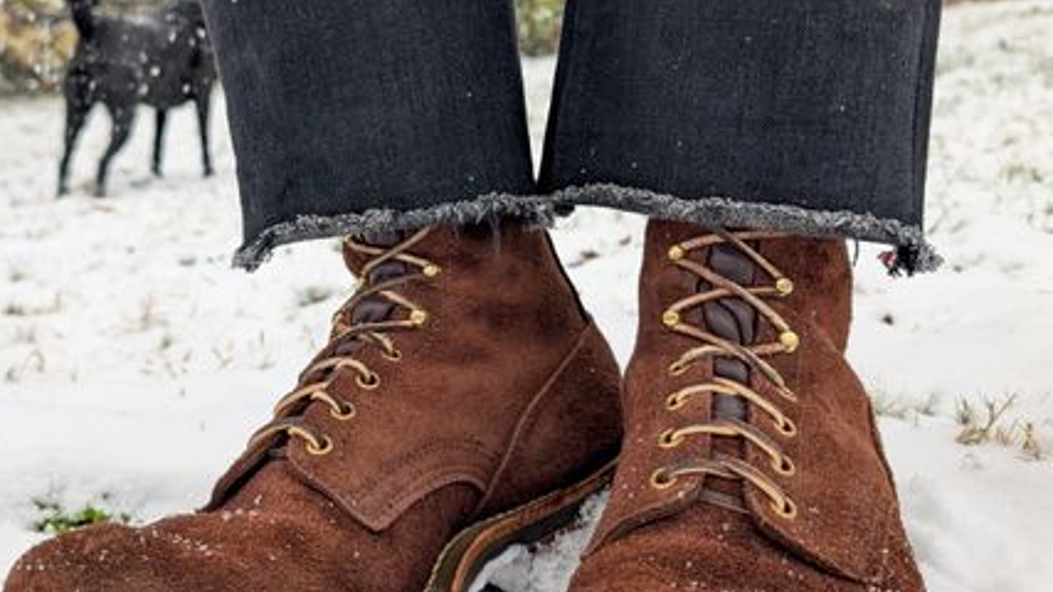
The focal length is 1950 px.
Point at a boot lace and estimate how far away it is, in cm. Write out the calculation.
Pixel: (733, 386)
Edge pixels: (723, 230), (738, 479)
Size in pixels = √((738 - 723)² + (479 - 230)²) = 249 px
Actual size ≈ 10.3 cm
Depth = focal length × actual size / size in pixels = 1950 × 10.3 / 249 = 80.7 cm
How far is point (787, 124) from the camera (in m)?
0.79
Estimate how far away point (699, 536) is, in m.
0.75
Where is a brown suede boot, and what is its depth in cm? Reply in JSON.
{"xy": [331, 506], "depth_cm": 81.0}
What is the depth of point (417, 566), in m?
0.81
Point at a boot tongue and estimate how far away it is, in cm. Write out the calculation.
Pixel: (726, 366)
Edge pixels: (731, 247), (731, 506)
Size in pixels = 506 - 247 = 259 px
Actual size ≈ 10.9 cm
Depth = focal length × actual size / size in pixels = 1950 × 10.9 / 259 = 82.1 cm
